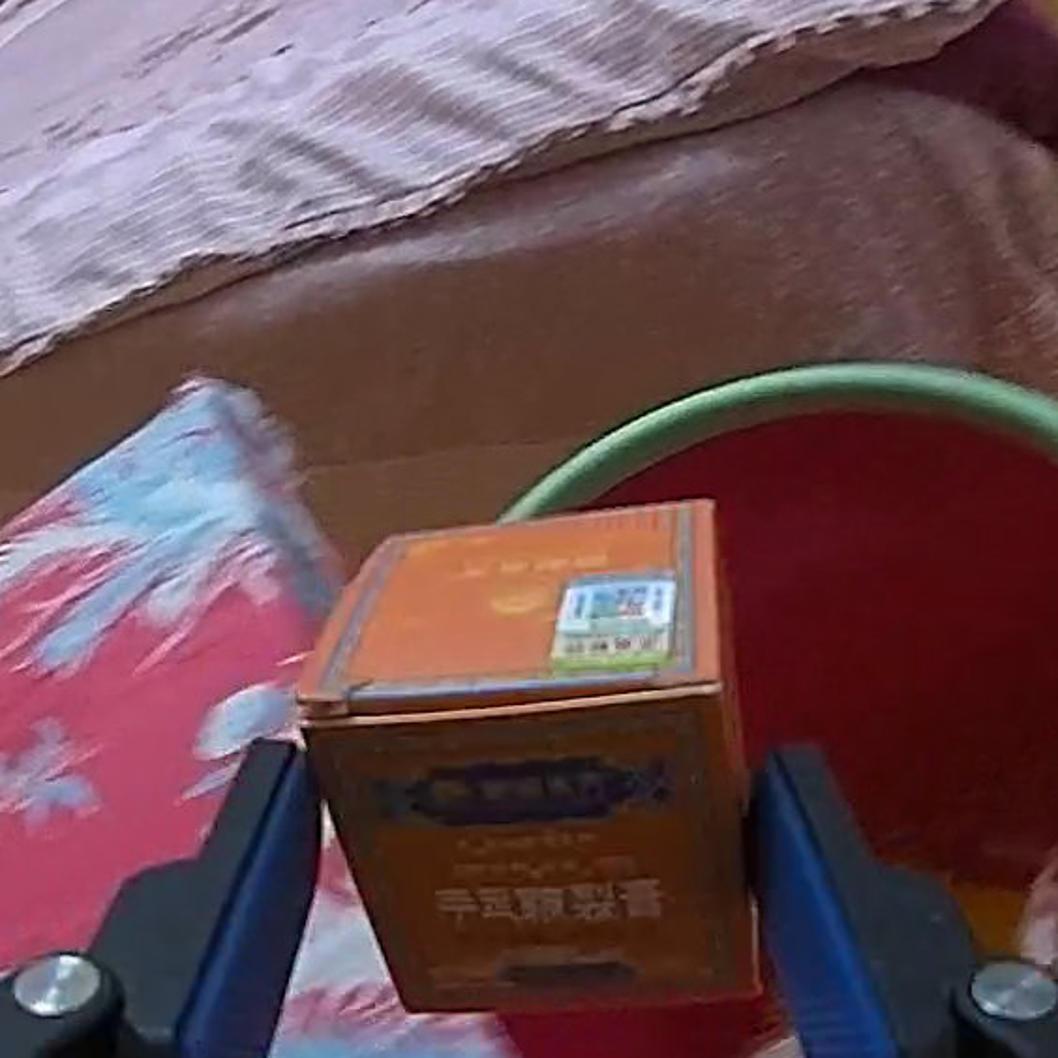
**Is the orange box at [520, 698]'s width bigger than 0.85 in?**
yes

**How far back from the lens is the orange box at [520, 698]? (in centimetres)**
The depth is 11.1 cm.

